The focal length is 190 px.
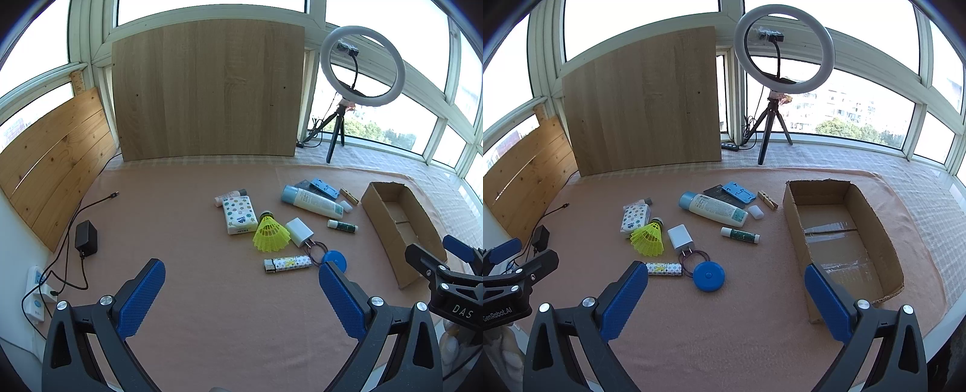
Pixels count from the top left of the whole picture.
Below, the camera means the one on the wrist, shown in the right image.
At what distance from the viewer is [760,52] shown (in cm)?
38.1

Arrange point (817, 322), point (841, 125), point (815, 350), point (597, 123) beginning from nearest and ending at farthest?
1. point (815, 350)
2. point (817, 322)
3. point (597, 123)
4. point (841, 125)

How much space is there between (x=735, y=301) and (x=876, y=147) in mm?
859

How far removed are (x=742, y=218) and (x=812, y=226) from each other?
0.142 metres

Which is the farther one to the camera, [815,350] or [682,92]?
[682,92]

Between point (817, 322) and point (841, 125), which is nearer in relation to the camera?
point (817, 322)

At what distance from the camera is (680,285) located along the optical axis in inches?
10.95

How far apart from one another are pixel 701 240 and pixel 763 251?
0.115 metres

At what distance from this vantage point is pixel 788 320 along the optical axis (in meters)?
0.227

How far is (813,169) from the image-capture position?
48.7 centimetres

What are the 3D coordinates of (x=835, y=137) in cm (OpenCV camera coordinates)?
(44.9, -29.5, 62.4)

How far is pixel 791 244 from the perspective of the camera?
32.2 cm

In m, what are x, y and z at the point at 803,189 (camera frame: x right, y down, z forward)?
(0.160, -0.041, 0.360)

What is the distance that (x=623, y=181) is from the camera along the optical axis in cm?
50.3

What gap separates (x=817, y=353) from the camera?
181 mm

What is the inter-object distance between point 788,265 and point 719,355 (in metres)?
0.181

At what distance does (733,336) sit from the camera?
217 mm

